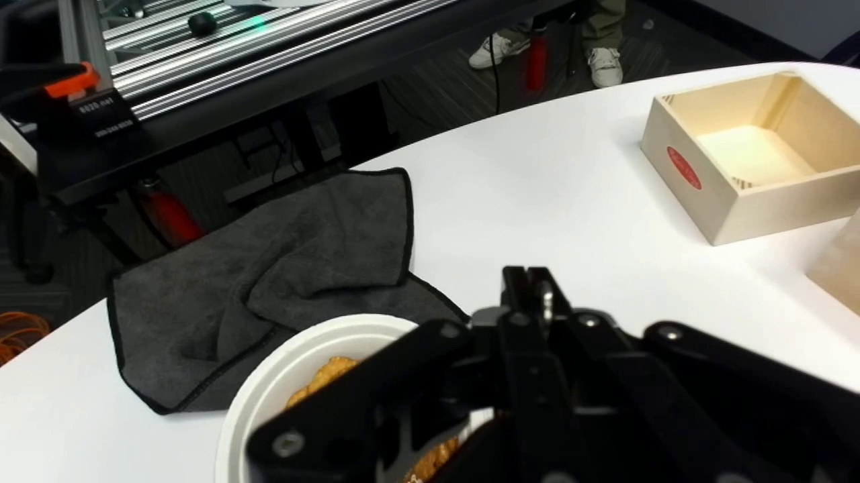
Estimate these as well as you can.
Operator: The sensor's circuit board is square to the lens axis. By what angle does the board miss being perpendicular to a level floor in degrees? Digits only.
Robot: 50
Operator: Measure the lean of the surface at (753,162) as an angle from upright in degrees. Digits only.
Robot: 89
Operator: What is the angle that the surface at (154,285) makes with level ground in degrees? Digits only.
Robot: 1
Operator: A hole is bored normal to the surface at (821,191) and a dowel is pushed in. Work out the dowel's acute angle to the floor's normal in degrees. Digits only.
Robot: 89
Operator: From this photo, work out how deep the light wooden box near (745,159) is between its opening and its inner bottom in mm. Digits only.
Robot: 59
